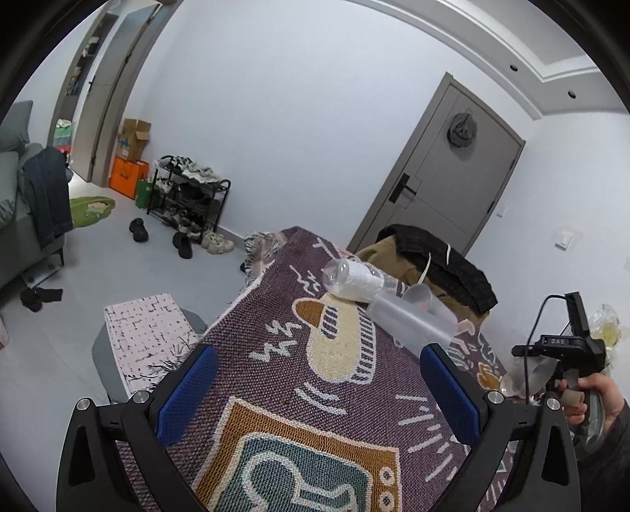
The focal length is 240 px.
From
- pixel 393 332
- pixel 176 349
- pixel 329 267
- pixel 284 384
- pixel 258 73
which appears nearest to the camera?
pixel 284 384

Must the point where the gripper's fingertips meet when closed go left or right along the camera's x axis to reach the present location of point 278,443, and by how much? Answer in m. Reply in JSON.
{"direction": "left", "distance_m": 0.032}

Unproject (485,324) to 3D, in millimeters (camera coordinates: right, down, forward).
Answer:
(1044, 313, 1218)

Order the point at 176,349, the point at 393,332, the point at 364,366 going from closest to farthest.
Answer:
the point at 364,366 < the point at 393,332 < the point at 176,349

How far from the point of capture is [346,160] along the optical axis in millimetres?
1589

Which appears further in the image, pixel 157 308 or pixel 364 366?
pixel 157 308

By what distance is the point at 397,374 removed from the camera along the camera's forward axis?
12.75 inches

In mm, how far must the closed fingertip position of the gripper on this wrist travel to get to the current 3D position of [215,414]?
117

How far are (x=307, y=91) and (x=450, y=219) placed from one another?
144.3cm

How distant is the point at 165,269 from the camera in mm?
1315

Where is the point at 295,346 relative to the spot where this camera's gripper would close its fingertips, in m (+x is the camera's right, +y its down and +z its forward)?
(-0.026, 0.052, 0.151)

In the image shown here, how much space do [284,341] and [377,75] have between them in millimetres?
1873

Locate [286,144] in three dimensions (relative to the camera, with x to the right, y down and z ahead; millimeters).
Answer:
(-225, -944, 1579)

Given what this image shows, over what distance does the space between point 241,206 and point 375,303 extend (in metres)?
1.68

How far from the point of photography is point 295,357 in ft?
0.88

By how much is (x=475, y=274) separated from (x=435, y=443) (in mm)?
711

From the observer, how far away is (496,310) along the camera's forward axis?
1.18m

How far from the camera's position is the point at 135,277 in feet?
3.69

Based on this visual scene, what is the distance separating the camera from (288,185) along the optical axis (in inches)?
67.37

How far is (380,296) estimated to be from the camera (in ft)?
1.35

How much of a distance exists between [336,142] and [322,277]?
1.45 meters

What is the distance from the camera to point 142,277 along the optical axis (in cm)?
115.8

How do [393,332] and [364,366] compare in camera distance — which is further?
[393,332]

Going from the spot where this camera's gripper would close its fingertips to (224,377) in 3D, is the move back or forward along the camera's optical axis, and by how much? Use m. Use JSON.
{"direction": "forward", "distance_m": 0.061}

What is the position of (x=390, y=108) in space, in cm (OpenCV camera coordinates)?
(52.1, -118.4, 137.9)

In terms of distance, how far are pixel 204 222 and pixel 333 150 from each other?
3.575ft
